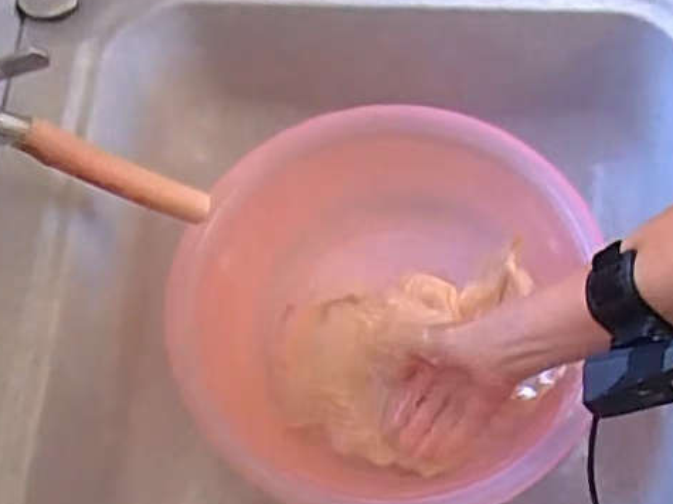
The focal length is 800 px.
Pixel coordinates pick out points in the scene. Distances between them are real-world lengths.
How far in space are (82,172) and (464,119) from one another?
0.320 m

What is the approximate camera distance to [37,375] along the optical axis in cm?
55.8

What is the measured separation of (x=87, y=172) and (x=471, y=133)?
0.323 m

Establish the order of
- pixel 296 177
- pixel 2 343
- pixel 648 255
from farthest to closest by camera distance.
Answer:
pixel 296 177, pixel 2 343, pixel 648 255

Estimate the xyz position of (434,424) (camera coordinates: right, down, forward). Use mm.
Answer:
(77, 136, 613)

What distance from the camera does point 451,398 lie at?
610 millimetres

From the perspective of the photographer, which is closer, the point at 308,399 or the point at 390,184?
the point at 308,399

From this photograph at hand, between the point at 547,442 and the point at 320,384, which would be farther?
the point at 320,384

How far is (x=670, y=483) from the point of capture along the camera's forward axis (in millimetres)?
563

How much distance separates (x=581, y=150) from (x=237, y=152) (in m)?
0.335

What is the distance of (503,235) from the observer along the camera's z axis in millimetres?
741

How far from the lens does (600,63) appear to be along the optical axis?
70.0cm

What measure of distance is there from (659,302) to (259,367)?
380 millimetres

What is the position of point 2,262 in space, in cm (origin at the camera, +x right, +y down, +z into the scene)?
(-23.0, 1.1, 58.8)

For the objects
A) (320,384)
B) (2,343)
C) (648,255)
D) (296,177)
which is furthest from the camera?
(296,177)

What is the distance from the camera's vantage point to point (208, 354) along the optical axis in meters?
0.666

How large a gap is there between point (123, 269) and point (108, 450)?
145 mm

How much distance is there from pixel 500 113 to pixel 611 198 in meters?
0.133

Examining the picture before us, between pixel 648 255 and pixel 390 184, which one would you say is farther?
pixel 390 184

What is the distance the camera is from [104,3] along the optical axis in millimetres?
699

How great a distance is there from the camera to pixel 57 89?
658mm

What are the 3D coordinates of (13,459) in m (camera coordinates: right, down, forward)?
(-0.210, 0.138, 0.535)

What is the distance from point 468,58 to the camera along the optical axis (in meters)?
0.718
